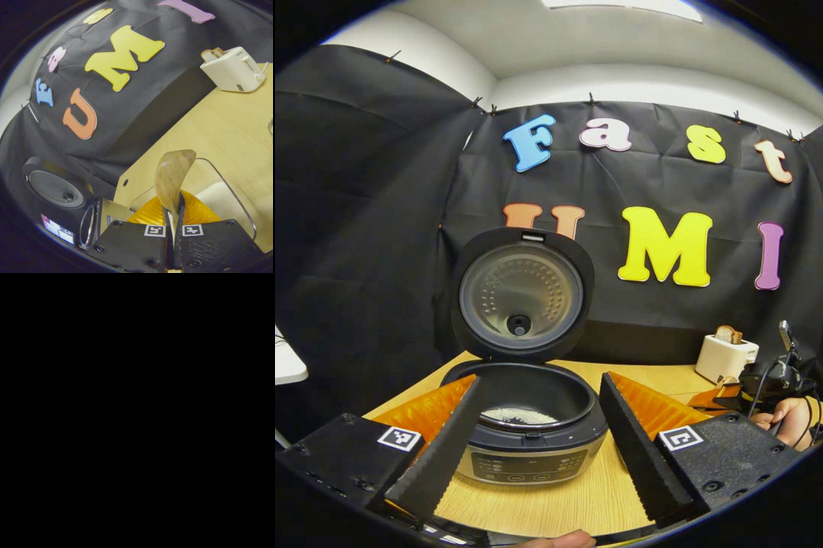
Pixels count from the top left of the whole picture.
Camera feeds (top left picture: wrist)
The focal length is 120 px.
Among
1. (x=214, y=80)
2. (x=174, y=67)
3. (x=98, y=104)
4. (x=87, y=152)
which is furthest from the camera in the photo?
(x=87, y=152)

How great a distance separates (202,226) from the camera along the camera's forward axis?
5.3 centimetres

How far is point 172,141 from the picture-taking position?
0.518 meters

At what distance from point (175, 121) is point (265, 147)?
1.617 feet

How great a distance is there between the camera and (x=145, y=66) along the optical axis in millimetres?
484

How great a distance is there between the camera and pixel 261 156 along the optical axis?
5.22 inches

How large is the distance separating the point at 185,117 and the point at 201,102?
0.131 m

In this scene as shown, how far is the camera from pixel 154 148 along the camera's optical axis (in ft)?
2.089

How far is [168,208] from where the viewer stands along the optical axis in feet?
0.299

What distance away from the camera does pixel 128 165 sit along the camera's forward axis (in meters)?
0.864

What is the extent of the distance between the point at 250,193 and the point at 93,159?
0.939 metres

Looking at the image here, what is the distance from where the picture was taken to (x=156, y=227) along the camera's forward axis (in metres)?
0.063

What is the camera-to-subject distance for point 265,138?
0.141m

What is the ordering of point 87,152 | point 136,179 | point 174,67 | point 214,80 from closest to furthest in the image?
point 214,80 → point 174,67 → point 136,179 → point 87,152

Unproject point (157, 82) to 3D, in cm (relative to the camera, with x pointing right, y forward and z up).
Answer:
(8.2, 51.4, 28.7)

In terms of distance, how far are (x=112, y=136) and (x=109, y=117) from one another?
0.455 ft

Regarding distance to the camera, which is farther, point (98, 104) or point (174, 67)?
point (98, 104)

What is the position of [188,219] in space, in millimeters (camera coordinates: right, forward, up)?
(36, 72, -79)

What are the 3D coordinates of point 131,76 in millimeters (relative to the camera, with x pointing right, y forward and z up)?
(-47, 535, 328)

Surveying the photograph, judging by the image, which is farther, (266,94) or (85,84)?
(85,84)

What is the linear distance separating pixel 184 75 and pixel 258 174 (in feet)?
1.722

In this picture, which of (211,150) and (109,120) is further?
(109,120)

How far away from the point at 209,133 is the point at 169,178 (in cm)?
31.9
